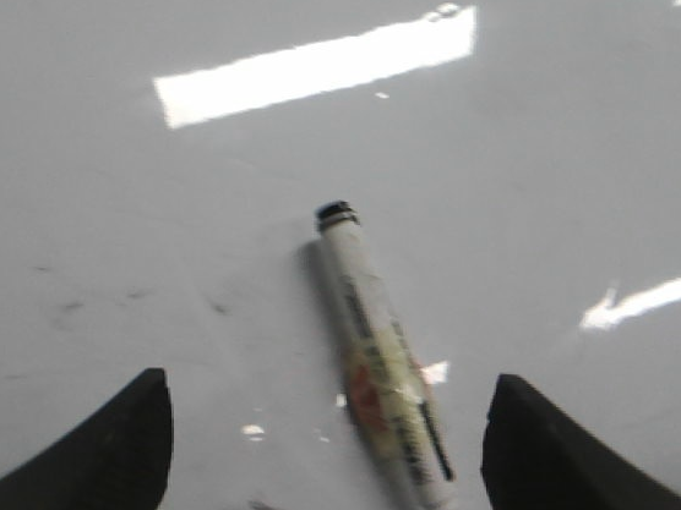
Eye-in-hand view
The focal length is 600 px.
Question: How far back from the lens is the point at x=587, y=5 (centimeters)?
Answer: The distance between the camera and the point at x=587, y=5 comes out to 29.5 cm.

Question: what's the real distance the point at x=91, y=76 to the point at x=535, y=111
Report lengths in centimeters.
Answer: Taking depth into account, the point at x=91, y=76 and the point at x=535, y=111 are 19.2 cm apart.

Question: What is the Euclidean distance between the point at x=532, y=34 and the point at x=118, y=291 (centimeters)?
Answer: In the real scene, the point at x=532, y=34 and the point at x=118, y=291 are separated by 21.8 cm, point to point.

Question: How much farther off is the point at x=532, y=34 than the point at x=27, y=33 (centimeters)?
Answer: Taking the point at x=27, y=33 as the reference, the point at x=532, y=34 is farther away by 5.0 cm.

